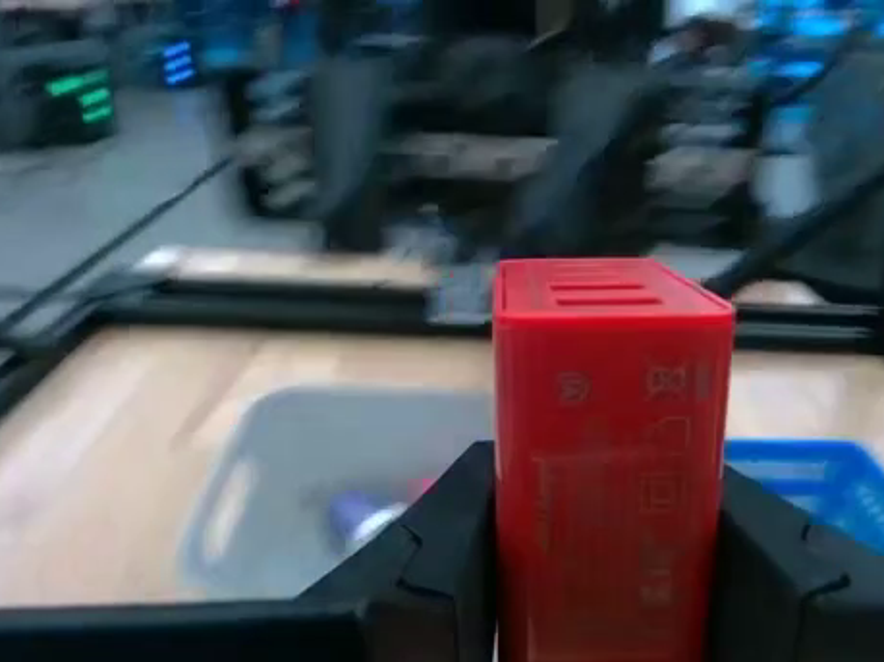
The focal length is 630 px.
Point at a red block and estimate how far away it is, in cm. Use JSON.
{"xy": [612, 329], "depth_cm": 7.0}
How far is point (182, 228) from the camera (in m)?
2.895
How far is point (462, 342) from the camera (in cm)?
55.4
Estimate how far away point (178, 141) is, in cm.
415.7
